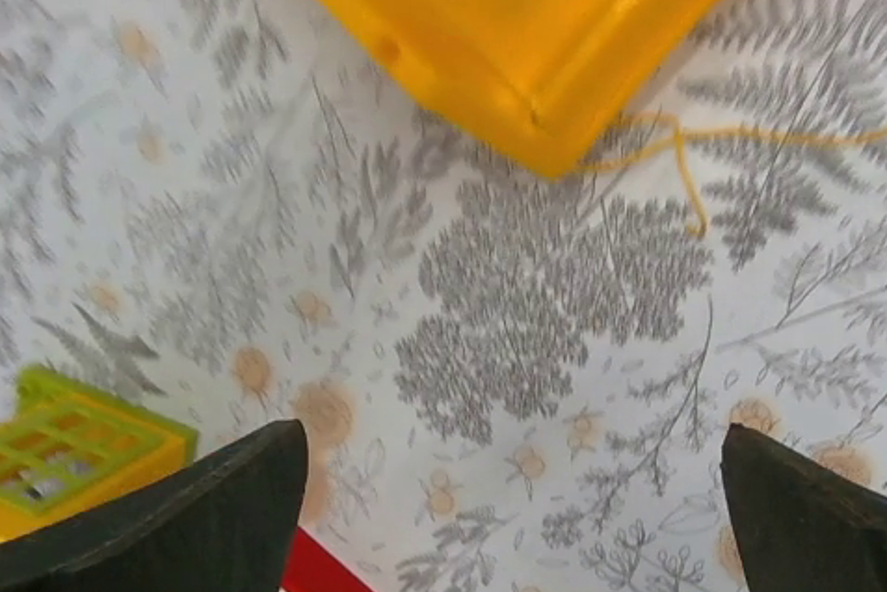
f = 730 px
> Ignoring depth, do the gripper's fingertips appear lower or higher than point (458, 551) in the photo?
higher
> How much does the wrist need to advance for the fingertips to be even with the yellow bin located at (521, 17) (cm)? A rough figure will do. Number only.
18
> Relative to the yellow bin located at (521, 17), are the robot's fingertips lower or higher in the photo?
lower
